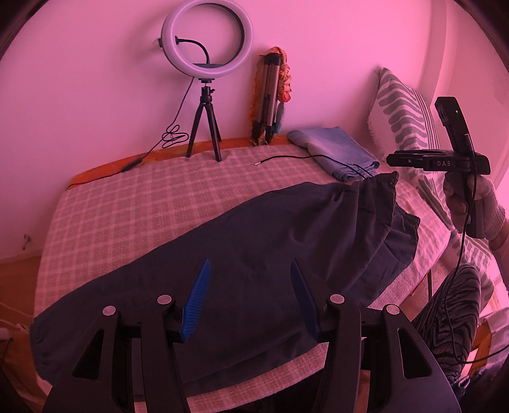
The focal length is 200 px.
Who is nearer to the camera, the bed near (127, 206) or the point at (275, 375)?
point at (275, 375)
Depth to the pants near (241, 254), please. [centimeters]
31.0
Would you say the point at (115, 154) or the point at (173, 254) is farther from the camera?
point at (115, 154)
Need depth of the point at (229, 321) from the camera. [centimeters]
23.6
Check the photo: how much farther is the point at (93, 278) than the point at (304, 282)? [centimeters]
16.1
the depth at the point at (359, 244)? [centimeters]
34.7
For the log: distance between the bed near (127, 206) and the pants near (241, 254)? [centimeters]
27.5
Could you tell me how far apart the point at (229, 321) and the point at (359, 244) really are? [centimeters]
28.3
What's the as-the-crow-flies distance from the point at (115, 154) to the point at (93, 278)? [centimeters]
41.2
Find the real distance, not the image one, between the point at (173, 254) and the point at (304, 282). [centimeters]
26.1
